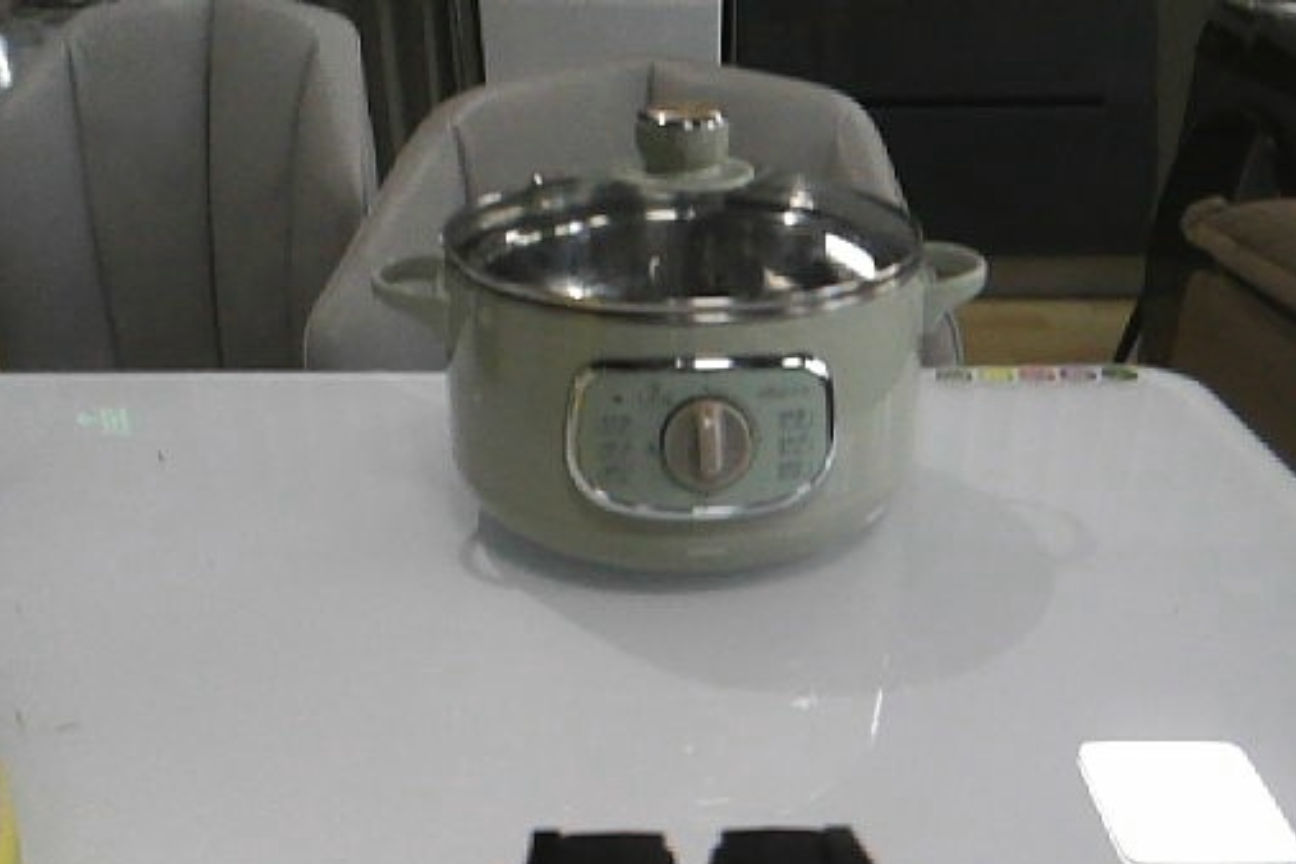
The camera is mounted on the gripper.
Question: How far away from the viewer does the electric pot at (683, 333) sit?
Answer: About 534 millimeters

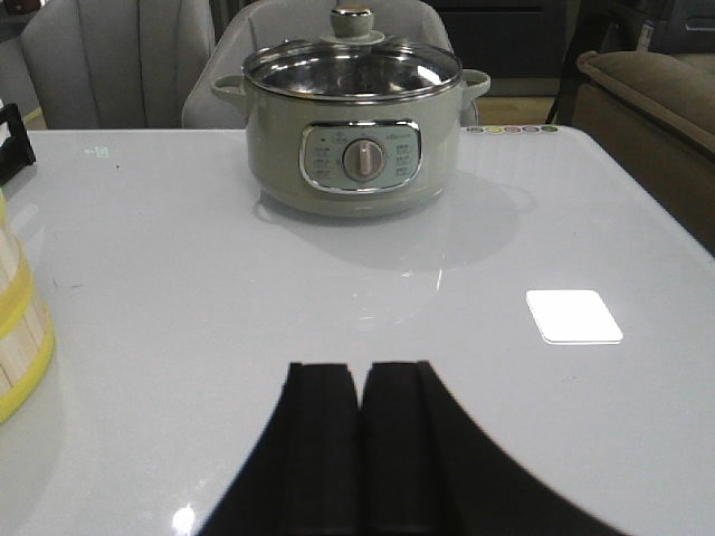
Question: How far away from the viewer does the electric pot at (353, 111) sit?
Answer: About 513 millimeters

